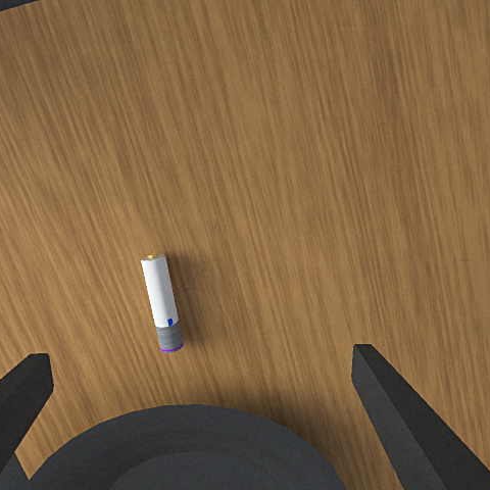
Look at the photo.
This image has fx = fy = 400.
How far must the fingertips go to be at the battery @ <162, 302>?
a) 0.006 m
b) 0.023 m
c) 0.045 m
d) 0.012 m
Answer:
c) 0.045 m
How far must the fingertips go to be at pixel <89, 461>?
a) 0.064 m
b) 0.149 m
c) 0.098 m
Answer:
c) 0.098 m
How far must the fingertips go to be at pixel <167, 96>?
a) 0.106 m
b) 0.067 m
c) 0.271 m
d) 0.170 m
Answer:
a) 0.106 m
